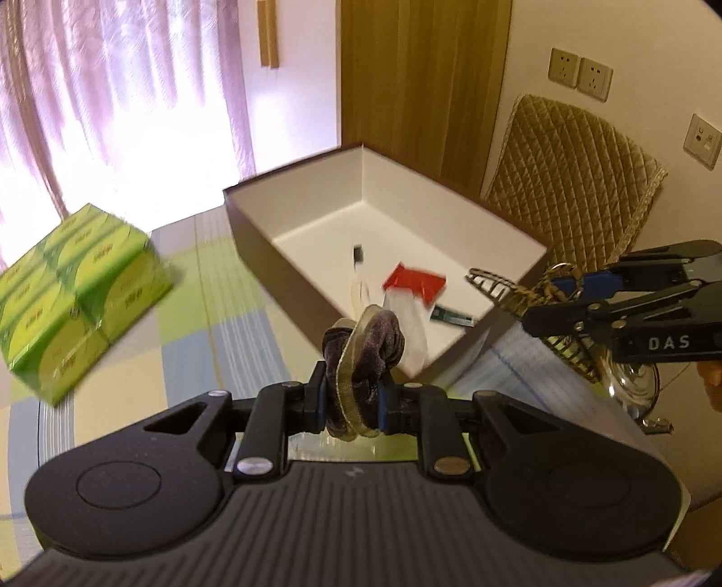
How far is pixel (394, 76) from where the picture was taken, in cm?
Depth: 58.1 cm.
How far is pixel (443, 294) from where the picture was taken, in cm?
Depth: 42.5 cm.
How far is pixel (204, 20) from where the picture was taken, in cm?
Depth: 84.8 cm.
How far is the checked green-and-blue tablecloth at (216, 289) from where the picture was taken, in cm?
Depth: 43.1 cm.
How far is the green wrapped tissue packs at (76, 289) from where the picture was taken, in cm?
Depth: 29.6 cm.
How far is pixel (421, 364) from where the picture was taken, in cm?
Depth: 31.4 cm.
